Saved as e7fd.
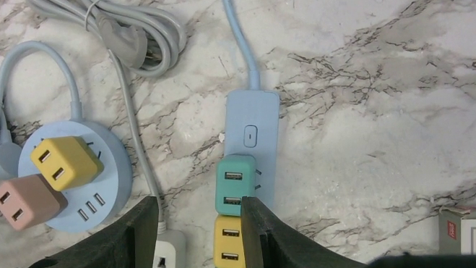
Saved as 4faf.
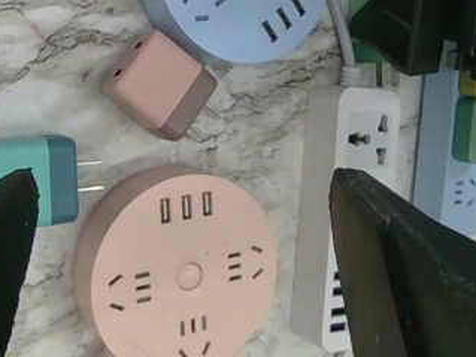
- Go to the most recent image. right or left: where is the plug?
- Left
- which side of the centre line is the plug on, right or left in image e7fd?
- Left
